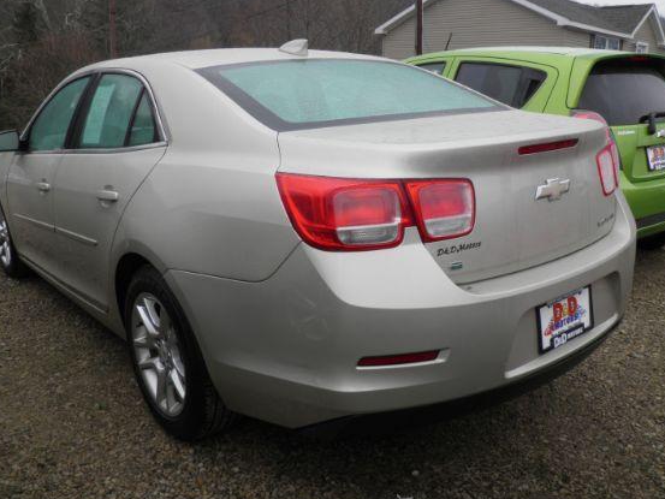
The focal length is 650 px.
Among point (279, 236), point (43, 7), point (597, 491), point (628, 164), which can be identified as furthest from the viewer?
point (43, 7)

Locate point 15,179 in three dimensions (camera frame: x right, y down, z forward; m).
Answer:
(-1.97, -0.43, 3.97)

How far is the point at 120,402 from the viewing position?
2.89 m

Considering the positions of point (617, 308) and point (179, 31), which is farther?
point (179, 31)

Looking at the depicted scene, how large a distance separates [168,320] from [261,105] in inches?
34.2

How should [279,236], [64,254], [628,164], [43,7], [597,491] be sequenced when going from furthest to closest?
1. [43,7]
2. [628,164]
3. [64,254]
4. [597,491]
5. [279,236]

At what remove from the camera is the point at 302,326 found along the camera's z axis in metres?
1.85

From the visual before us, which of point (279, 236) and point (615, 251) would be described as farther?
point (615, 251)

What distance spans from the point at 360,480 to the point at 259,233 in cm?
100

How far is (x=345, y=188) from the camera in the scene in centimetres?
182

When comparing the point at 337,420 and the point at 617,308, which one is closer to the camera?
the point at 337,420

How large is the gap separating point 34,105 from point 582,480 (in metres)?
28.8

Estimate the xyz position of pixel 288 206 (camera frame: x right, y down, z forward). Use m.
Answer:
(-0.13, -0.13, 1.87)

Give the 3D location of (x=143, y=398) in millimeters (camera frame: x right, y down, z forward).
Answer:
(-817, 645, 2785)

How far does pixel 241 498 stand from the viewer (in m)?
2.22

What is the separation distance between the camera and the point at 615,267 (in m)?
2.35

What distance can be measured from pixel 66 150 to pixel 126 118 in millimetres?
620

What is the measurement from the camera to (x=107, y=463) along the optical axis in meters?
2.42

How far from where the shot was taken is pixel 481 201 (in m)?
1.93

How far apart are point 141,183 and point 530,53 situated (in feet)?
10.8

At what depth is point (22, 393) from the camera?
2.96 m

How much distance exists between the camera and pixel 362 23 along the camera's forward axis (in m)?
40.9

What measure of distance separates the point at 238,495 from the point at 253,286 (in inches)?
31.5
